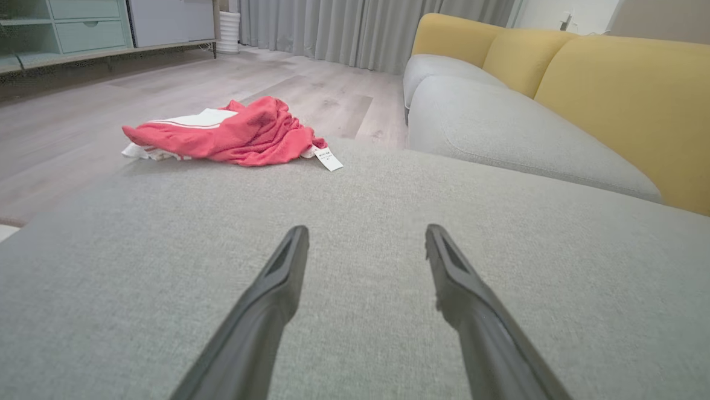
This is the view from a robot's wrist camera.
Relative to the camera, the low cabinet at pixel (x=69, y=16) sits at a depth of 143.3 cm.
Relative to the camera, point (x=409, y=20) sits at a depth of 330.7 cm.
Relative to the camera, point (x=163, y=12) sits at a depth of 198.4 cm.
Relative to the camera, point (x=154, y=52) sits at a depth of 253.5 cm.
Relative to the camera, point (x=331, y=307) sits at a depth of 20.8 cm.
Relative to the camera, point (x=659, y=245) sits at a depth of 31.9 cm.
